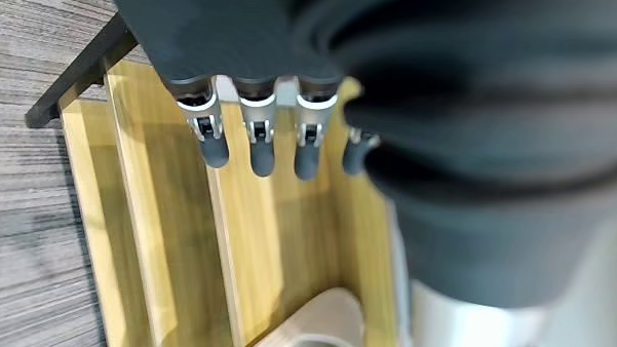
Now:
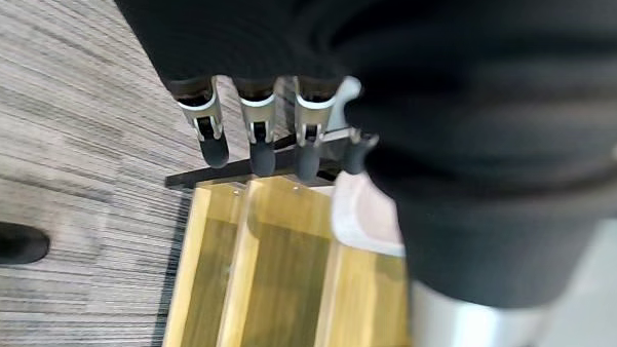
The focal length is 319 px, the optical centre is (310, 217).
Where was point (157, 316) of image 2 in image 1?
[85, 268]
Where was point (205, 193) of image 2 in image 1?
[76, 118]
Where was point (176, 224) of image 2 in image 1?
[62, 167]
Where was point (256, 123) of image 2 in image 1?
on the gripper
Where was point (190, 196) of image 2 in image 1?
[63, 130]
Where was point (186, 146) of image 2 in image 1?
[35, 72]
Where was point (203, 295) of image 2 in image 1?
[122, 229]
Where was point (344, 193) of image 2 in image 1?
hidden
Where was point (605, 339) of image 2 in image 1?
hidden
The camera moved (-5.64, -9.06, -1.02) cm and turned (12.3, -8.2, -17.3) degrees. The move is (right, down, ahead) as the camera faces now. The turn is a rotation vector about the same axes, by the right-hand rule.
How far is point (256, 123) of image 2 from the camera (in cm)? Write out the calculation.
Match in image 1: it moves with the camera, so can't triangulate
Estimated depth: about 16.3 cm
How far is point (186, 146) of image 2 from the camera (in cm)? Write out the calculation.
Match in image 1: (35, 72)
Lens distortion: small
With the camera's turn undone = (35, 72) rotated by (-12.3, 8.2, 17.3) degrees = (159, 102)
Shift in y = 102 - 146 = -44 px
Pixels from centre = 102 - 217 = -115 px
Depth = (focal length * move down - pixels from centre * move ahead) / shift = (319 * (-9.06) - (-115) * (-1.02)) / (-44) = (-2890.14 - 117.3) / (-44) = -3007.44 / (-44) = 68.4 cm
